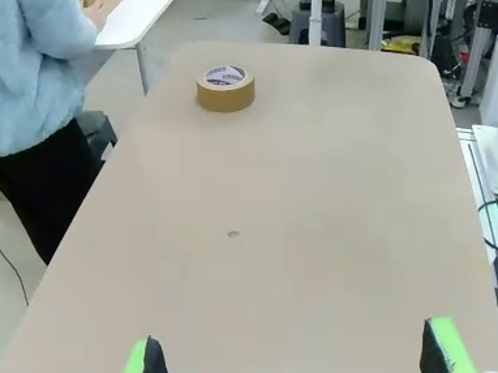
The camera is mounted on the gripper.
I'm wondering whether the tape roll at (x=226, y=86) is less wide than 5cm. No
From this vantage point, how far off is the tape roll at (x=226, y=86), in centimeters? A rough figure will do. 82cm
